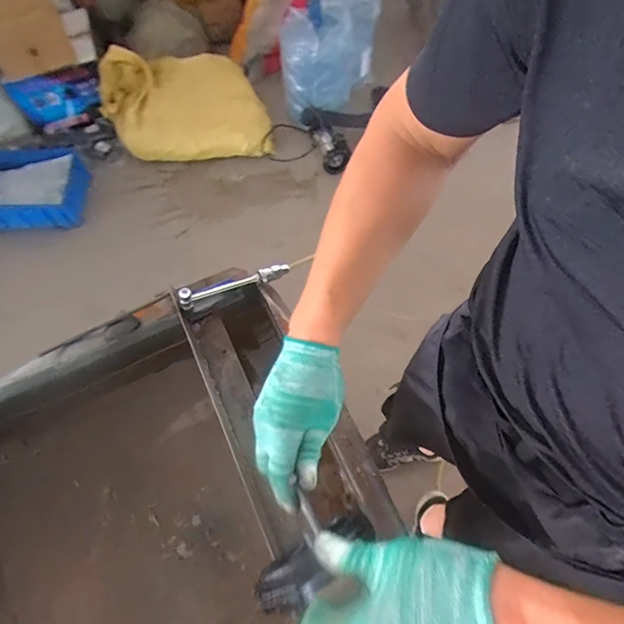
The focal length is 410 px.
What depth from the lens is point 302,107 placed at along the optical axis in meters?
1.638

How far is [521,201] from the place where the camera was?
0.902 ft

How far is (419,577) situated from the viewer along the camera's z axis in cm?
24.4

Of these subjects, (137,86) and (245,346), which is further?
(137,86)

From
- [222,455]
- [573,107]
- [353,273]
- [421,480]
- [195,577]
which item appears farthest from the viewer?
[421,480]

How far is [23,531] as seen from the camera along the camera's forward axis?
654 mm

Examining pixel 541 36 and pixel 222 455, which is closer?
pixel 541 36

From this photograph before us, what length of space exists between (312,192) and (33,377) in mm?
1357

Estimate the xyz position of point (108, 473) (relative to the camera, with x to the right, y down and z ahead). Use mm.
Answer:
(-343, 273, 700)

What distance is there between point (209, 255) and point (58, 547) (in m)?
1.203

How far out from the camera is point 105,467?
699 millimetres

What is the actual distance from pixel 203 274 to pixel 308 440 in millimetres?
1458

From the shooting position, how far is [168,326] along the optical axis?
65.6cm

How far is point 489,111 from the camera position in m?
0.317

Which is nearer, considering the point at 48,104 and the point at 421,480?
the point at 421,480

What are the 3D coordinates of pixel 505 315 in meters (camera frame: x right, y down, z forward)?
(0.169, 0.003, 0.362)

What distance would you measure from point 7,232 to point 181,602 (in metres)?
1.487

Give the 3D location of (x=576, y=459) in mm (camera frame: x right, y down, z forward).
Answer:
(204, 114, 320)

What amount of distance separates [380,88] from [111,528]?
1887 millimetres

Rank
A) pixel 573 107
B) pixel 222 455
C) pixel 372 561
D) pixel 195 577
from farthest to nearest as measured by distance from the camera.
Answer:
pixel 222 455, pixel 195 577, pixel 372 561, pixel 573 107

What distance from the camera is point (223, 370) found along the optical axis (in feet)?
1.910

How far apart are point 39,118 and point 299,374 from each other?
166.8 cm

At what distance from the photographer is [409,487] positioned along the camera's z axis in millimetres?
1254
